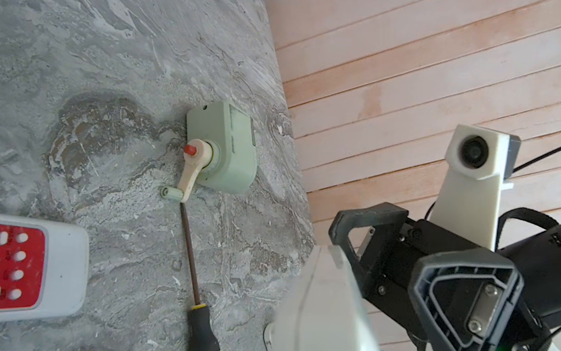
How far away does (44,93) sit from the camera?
0.919 ft

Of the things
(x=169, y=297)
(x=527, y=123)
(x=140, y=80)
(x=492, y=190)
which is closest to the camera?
(x=492, y=190)

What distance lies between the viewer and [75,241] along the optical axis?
260 mm

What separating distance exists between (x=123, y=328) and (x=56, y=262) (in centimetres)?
8.2

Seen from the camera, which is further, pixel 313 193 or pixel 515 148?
pixel 313 193

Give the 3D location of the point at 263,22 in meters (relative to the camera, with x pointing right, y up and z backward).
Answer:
(-0.030, 0.284, -0.714)

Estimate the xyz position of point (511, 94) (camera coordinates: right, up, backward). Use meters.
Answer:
(0.463, 0.151, -0.648)

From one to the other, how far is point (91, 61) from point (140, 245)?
149 mm

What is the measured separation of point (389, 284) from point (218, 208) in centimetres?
25.1

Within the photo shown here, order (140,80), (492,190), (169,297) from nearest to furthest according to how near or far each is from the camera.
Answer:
(492,190) → (169,297) → (140,80)

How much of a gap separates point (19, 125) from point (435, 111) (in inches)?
26.27

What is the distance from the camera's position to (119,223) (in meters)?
0.31

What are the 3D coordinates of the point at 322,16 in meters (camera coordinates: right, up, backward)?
(0.095, 0.328, -0.772)

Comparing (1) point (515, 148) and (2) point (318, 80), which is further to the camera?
(2) point (318, 80)

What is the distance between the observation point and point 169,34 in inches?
16.83

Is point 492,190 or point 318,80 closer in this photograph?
point 492,190

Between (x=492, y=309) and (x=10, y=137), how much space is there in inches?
12.30

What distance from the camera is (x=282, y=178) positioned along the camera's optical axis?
64.5cm

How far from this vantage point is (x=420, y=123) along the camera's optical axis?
0.71 m

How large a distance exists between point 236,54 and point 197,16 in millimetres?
95

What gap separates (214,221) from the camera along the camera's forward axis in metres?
0.43

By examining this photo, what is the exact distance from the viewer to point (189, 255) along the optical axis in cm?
37.4

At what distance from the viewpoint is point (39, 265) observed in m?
0.24
